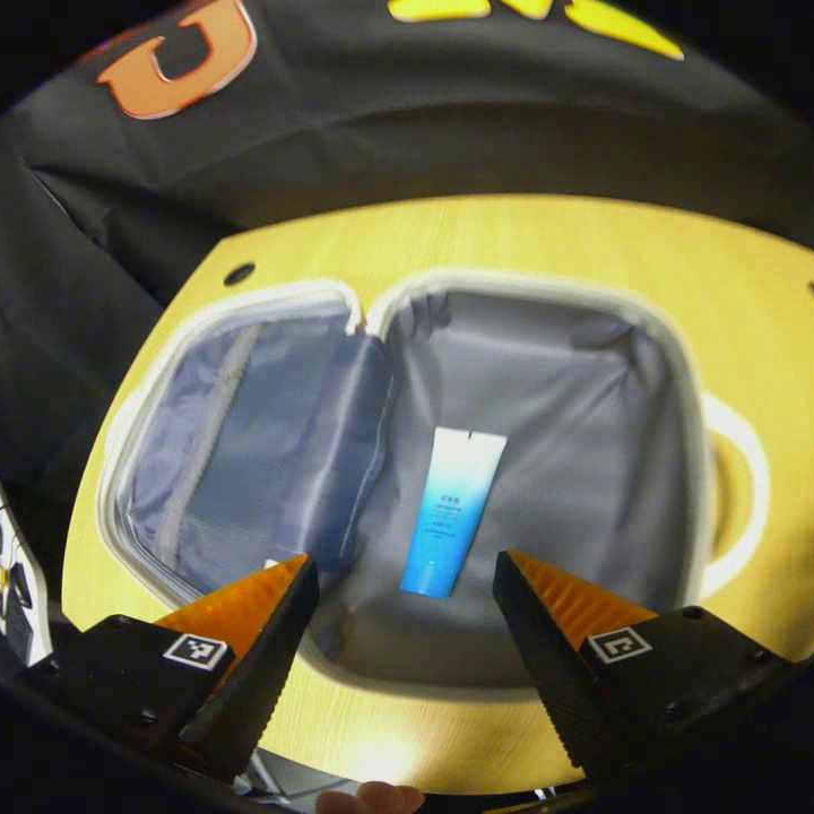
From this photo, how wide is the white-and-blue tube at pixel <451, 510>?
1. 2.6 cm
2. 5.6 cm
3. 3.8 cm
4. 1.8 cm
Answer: 3
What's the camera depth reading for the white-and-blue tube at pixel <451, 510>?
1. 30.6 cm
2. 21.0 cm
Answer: 2
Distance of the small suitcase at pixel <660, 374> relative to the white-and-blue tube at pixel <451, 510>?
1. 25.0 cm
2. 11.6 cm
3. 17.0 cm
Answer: 3
